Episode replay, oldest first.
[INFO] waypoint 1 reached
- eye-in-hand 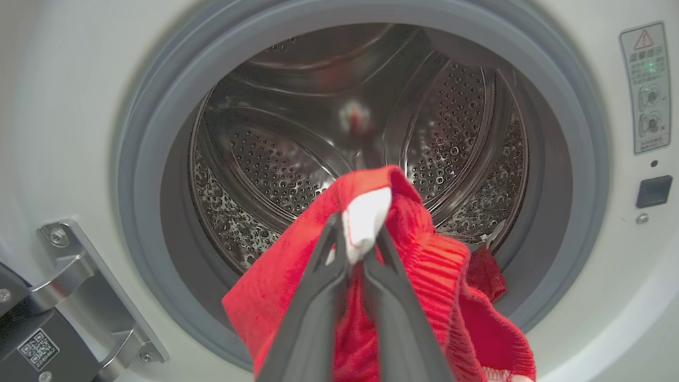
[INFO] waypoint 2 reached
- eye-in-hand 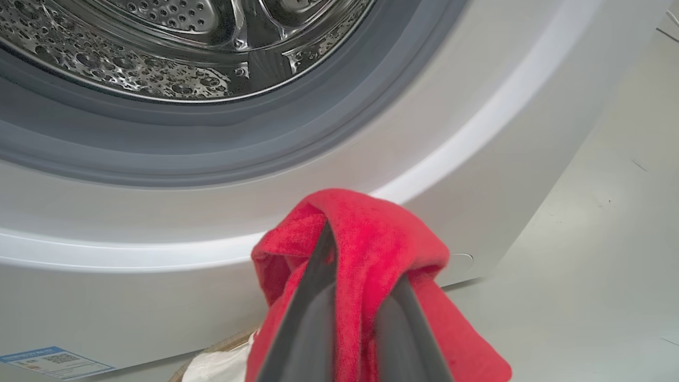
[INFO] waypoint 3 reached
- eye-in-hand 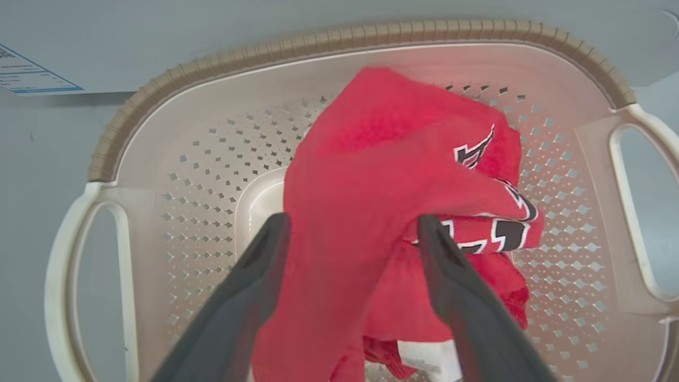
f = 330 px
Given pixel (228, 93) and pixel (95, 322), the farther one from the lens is pixel (95, 322).
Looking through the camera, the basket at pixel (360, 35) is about 5.7 inches away.
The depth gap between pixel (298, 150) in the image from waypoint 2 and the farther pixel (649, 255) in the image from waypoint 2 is 13.9 inches.
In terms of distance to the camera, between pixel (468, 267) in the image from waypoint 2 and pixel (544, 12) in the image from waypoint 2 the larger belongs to pixel (468, 267) in the image from waypoint 2.
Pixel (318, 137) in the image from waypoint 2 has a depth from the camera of 7.9 inches.
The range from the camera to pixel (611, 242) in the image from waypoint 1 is 7.9 inches.
